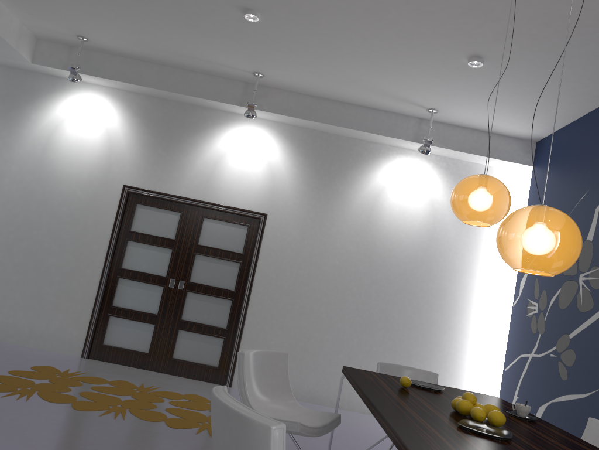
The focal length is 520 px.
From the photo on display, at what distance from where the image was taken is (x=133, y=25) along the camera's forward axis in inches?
205

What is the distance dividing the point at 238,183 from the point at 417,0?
10.3 feet

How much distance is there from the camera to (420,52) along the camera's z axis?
460cm

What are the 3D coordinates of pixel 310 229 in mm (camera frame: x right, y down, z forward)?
(137, 53, 6236)

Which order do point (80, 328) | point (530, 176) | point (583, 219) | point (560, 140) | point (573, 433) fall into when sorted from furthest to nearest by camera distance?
point (530, 176), point (80, 328), point (560, 140), point (583, 219), point (573, 433)

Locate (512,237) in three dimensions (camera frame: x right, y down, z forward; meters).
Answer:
(0.94, 0.05, 2.28)

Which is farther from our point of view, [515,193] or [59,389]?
[515,193]

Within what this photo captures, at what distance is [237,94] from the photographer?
609 cm

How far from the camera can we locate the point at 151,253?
6.17 metres

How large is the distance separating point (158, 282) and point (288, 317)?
5.23ft

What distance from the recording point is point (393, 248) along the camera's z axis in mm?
6244

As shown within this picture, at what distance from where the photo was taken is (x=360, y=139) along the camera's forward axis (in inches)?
252

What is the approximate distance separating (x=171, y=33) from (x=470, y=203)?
3.61 metres

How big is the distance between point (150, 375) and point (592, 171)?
4.97 m

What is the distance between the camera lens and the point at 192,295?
6132 millimetres

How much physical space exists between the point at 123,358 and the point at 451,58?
15.6ft

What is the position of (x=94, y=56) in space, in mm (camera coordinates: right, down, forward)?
(-2406, -1973, 6087)

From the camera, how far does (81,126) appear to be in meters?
6.28

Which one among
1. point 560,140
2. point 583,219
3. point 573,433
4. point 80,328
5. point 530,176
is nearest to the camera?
point 573,433

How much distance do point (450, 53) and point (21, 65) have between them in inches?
195

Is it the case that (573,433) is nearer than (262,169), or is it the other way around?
(573,433)

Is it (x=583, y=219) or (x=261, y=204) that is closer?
(x=583, y=219)

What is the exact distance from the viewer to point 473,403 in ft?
8.79
